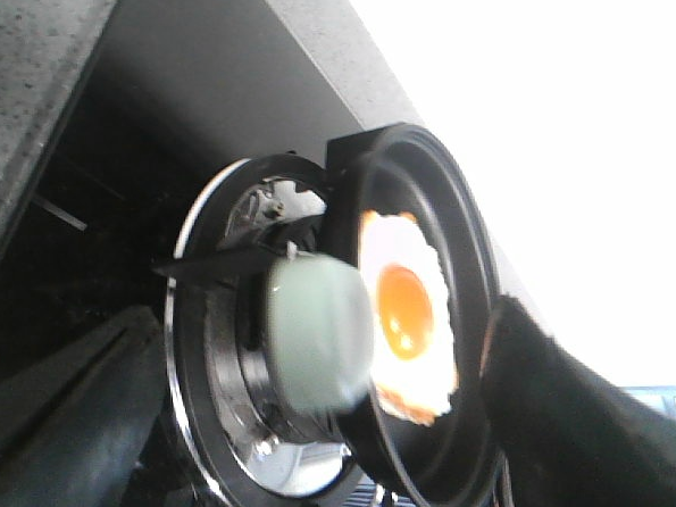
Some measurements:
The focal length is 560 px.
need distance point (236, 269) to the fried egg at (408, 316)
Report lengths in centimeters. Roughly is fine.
About 10 centimeters
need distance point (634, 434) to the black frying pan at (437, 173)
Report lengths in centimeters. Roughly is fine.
About 23 centimeters
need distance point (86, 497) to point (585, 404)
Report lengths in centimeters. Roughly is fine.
About 7 centimeters
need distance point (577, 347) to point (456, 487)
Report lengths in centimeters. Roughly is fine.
About 83 centimeters
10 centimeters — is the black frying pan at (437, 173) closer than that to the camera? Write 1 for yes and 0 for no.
0
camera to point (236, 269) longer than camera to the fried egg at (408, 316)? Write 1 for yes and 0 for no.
0
